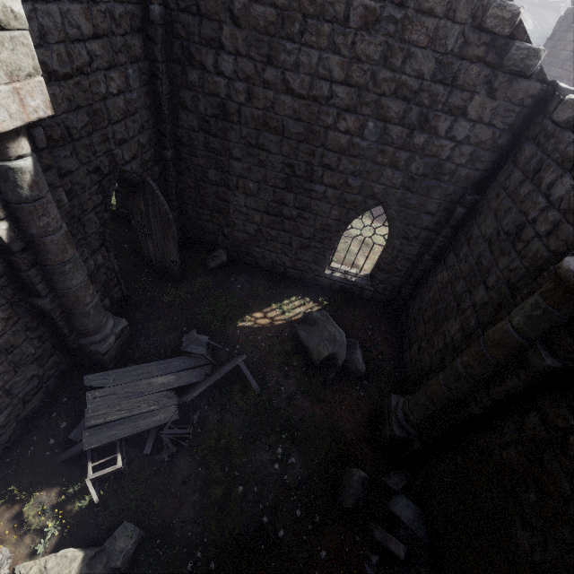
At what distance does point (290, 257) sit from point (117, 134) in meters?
5.92

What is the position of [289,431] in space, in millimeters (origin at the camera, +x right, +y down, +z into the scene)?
(55, 3558, 7051)

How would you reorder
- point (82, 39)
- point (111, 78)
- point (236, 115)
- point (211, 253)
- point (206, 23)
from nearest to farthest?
point (82, 39) < point (111, 78) < point (206, 23) < point (236, 115) < point (211, 253)

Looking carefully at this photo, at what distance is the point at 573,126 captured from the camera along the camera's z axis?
5180 mm

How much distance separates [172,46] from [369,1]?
442cm

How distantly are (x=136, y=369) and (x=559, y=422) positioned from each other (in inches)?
308

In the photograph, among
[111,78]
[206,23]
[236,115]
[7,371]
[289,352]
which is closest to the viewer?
[7,371]

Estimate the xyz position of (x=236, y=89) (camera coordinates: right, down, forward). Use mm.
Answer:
(-1237, -4829, 7008)

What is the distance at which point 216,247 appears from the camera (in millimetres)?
10602

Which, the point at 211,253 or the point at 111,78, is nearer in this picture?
the point at 111,78

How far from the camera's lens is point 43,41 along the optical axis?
4.39 m

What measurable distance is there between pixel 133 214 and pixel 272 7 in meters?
6.27

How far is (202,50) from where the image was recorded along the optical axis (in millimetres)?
6633

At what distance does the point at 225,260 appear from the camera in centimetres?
1012

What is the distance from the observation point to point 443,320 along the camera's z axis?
754 cm

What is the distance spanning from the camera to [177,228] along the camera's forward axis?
10.0 metres

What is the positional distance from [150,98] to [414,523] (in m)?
11.5

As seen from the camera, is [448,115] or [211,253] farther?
[211,253]

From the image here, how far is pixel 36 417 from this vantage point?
20.7 ft

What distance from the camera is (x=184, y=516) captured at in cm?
575

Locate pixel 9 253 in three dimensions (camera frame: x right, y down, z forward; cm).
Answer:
(-445, -54, 460)

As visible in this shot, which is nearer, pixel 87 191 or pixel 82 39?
pixel 82 39

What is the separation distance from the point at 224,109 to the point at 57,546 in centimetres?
980
